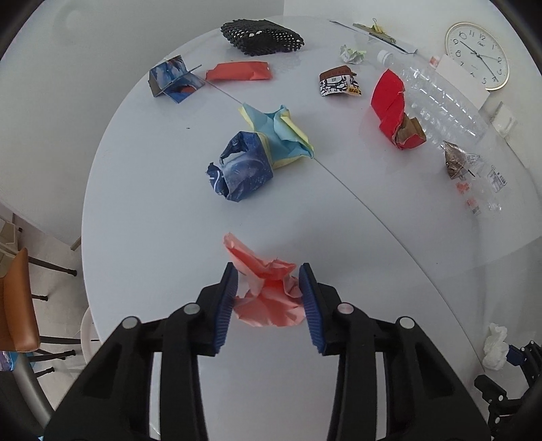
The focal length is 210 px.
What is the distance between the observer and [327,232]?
0.145 m

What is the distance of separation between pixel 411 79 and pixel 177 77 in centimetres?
35.5

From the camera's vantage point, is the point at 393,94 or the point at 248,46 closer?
the point at 393,94

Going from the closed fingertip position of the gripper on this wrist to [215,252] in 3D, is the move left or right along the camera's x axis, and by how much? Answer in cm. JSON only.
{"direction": "left", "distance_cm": 3.5}

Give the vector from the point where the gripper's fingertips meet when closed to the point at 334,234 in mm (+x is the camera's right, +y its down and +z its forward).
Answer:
(48, -25, 14)

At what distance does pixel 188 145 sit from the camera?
175 millimetres

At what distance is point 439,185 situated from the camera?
169 millimetres

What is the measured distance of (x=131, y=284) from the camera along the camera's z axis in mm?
124

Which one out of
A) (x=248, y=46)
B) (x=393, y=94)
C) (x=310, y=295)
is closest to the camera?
(x=310, y=295)

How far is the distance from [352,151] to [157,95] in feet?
0.808

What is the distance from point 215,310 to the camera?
80 mm

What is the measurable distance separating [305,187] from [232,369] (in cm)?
14.1

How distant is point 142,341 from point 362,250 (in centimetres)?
14.5

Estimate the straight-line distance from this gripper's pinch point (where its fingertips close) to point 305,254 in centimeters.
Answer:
2.9

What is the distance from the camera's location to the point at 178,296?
0.124 metres

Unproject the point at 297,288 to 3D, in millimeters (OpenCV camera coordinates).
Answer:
(18, 40, 117)

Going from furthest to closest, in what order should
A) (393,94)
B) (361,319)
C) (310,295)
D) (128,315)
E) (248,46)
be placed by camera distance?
(248,46)
(393,94)
(128,315)
(310,295)
(361,319)

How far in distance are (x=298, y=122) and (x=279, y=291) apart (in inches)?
6.24

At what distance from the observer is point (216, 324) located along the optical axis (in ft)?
0.244

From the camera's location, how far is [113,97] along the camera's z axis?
0.534 m

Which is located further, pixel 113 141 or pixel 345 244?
pixel 113 141

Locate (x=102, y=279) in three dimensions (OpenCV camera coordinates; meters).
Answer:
(-0.131, 0.046, 0.124)

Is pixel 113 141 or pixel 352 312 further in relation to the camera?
pixel 113 141

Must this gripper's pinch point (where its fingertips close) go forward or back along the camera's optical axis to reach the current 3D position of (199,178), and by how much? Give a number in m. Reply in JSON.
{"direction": "forward", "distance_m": 0.029}

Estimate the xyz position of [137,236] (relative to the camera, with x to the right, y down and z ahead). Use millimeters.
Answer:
(-101, 12, 139)

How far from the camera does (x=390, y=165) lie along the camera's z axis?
0.173 metres

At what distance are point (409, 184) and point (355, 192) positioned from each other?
0.067 meters
